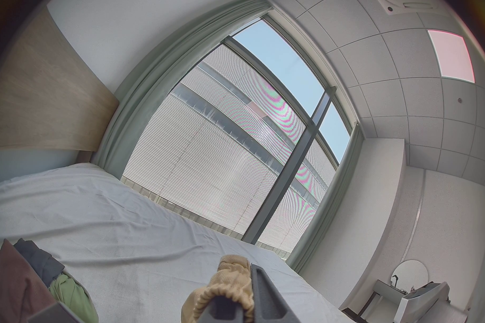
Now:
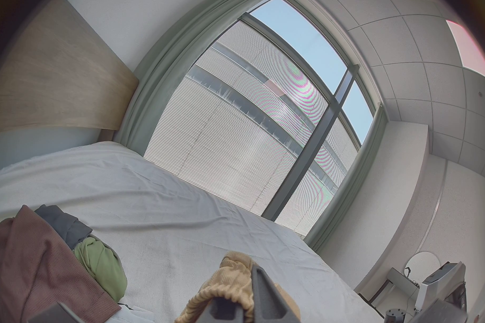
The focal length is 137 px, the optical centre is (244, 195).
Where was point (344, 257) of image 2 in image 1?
[330, 272]
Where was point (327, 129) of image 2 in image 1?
[305, 148]
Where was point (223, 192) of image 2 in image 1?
[203, 214]
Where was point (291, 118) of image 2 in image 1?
[273, 138]
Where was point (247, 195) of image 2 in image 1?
[228, 216]
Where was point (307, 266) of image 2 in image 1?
[289, 289]
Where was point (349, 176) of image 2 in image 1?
[329, 192]
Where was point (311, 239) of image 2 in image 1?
[296, 255]
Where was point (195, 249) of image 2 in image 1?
[166, 283]
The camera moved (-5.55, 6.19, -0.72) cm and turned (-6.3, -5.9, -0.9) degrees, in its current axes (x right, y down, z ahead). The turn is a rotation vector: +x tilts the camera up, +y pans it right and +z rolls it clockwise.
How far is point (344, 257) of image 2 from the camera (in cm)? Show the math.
Same point in image 1: (330, 272)
Lens distortion: too large to triangulate
Depth by eye ~ 150.2 cm
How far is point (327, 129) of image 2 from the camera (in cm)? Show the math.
Same point in image 1: (305, 148)
Lens distortion: too large to triangulate
Depth by eye ~ 131.3 cm
